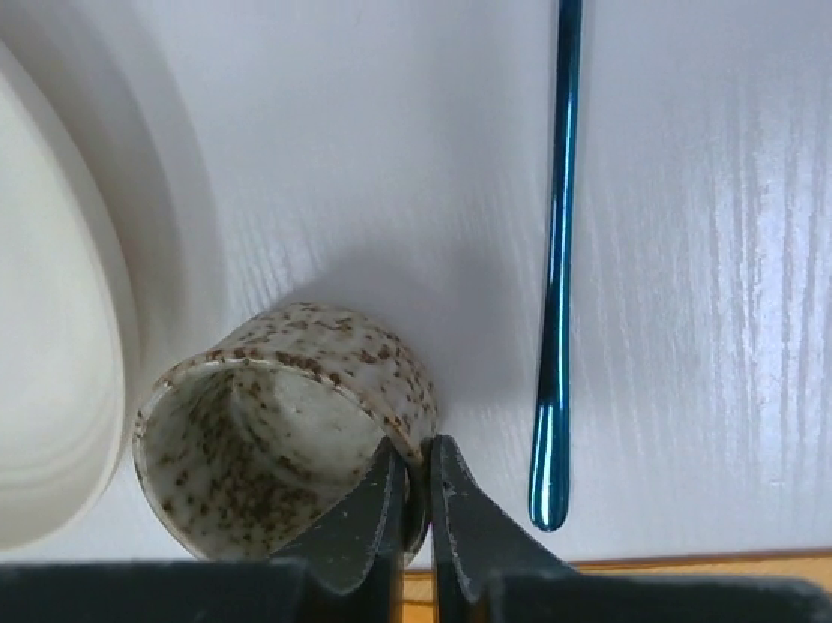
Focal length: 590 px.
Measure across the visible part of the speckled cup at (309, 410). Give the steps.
Real size ~ 7.3 cm
Endpoints: (147, 496), (415, 356)
Size in pixels = sqrt((415 - 147)**2 + (496 - 356)**2) = 302 px
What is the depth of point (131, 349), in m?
0.172
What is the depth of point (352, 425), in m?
0.166
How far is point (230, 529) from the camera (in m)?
0.156
